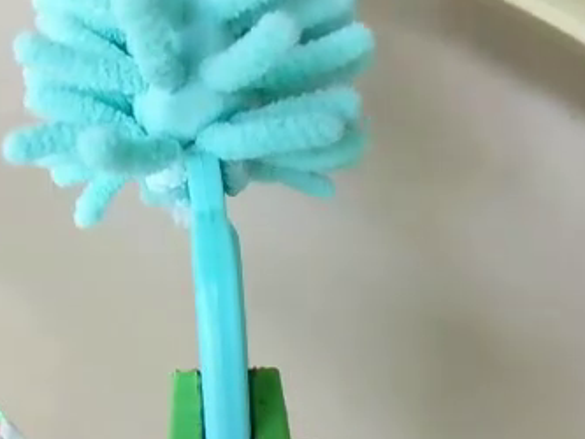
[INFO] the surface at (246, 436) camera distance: 5.1in
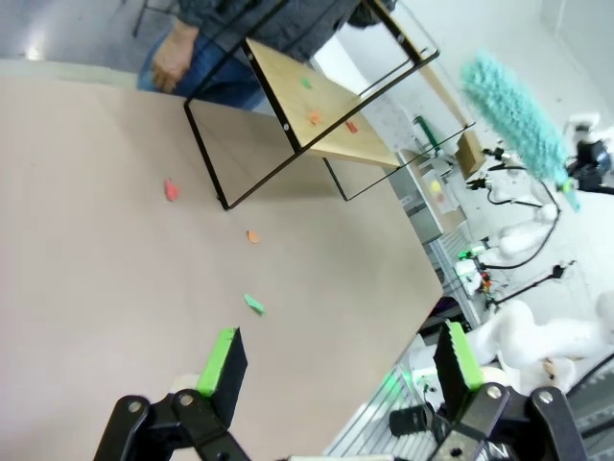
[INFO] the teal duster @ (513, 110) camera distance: 18.9in
